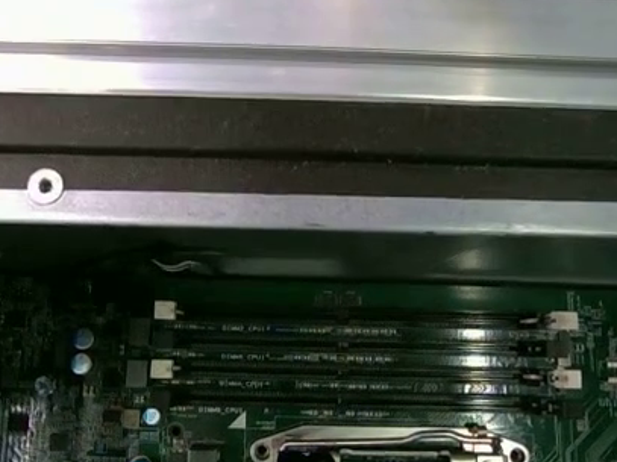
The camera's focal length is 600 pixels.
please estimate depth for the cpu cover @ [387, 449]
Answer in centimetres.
22.0cm

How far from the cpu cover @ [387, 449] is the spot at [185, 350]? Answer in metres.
0.082m

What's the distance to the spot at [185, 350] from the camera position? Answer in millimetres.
220mm

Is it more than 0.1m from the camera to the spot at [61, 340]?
Yes

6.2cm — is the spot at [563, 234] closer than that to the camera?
No

